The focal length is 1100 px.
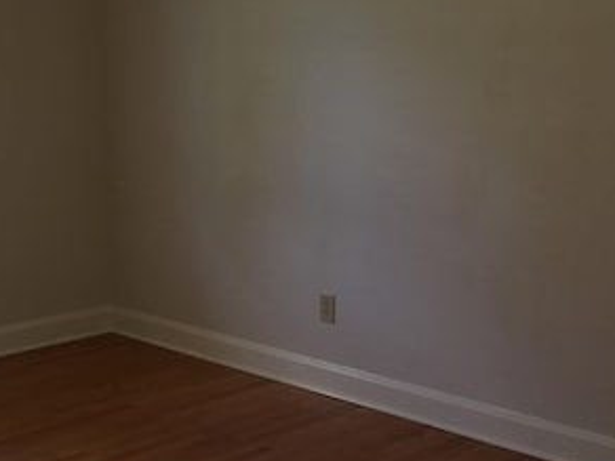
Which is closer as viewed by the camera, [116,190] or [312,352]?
[312,352]

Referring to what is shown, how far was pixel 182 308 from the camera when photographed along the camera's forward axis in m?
5.44

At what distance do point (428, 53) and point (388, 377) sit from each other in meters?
1.33

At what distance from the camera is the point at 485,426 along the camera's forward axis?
4178 mm

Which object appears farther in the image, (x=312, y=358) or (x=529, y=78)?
(x=312, y=358)

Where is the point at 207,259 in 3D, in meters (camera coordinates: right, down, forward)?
(-0.48, 0.14, 5.26)

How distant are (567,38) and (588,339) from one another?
1.04 metres

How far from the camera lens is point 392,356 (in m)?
4.50

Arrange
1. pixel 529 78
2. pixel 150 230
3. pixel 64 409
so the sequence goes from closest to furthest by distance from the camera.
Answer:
pixel 529 78 → pixel 64 409 → pixel 150 230

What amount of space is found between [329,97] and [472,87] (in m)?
0.73

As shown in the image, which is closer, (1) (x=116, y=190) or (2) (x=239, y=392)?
(2) (x=239, y=392)

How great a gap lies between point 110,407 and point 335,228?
1.22 metres

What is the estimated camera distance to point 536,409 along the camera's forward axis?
13.2ft

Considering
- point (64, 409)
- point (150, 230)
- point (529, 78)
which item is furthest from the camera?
point (150, 230)

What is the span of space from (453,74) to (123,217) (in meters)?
2.23

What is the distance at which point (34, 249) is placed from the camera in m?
5.48

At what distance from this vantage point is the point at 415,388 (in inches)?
174

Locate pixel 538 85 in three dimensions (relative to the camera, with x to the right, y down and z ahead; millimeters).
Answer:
(803, -504, 3858)

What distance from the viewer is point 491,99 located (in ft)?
13.1

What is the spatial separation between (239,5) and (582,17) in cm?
171

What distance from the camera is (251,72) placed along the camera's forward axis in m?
4.88

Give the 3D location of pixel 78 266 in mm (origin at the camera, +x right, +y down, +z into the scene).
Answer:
(-1188, 187, 5677)

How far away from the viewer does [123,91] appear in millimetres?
5551
